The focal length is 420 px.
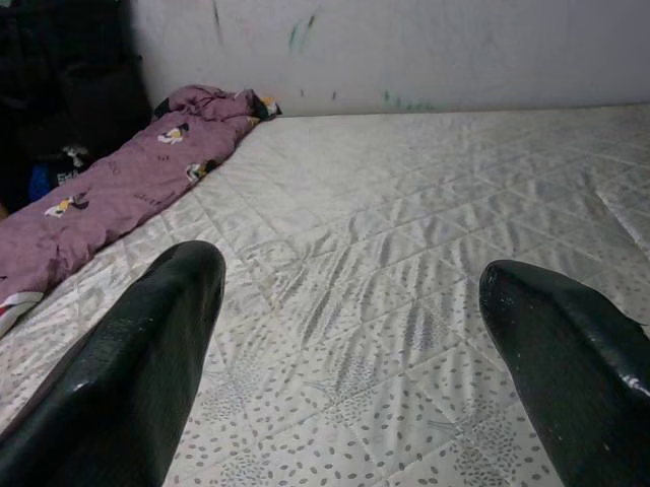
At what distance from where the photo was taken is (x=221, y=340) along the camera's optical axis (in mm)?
609

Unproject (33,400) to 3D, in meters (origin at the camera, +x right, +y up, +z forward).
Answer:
(-0.041, -0.022, 0.057)

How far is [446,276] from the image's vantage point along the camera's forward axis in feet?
2.188

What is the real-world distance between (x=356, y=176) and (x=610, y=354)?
985mm

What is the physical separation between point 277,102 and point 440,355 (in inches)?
49.62

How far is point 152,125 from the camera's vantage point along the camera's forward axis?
4.955ft

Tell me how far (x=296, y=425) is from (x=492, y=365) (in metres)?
0.253

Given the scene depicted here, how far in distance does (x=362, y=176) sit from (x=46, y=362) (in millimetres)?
739

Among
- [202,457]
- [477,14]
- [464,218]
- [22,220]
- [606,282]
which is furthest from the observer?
[477,14]

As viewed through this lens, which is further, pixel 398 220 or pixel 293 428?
pixel 398 220

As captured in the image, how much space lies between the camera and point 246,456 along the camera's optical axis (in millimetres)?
455

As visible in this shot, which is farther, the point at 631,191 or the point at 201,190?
the point at 201,190

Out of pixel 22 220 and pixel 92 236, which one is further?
pixel 22 220

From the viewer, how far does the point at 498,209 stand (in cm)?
81.8

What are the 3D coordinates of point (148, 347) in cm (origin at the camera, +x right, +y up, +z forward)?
(-2.8, -1.6, 6.3)

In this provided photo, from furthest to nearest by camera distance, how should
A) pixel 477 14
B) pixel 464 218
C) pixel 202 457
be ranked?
pixel 477 14
pixel 464 218
pixel 202 457

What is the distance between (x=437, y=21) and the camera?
4.102 feet

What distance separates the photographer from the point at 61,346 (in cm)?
65.2

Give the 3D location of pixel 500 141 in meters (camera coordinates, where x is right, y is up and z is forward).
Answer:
(0.462, 0.274, 1.106)

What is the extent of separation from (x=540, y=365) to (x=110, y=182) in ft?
4.261

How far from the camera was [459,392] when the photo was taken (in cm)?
49.0

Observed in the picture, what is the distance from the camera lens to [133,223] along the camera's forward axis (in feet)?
3.139

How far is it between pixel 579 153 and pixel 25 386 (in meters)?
1.183
